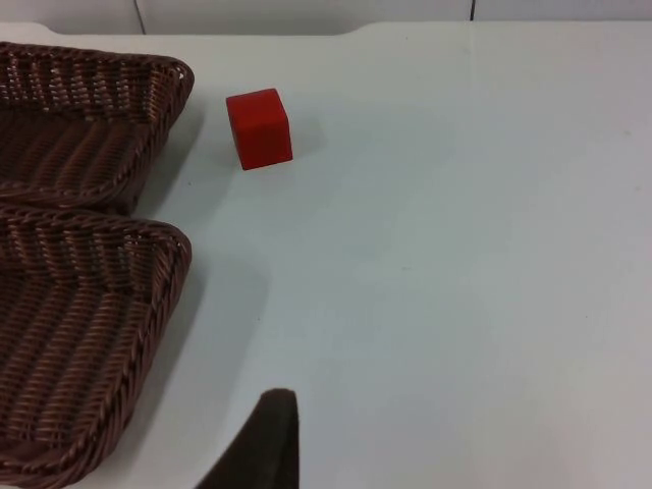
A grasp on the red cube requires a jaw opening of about 5.1cm.
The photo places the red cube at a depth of 55.0cm.
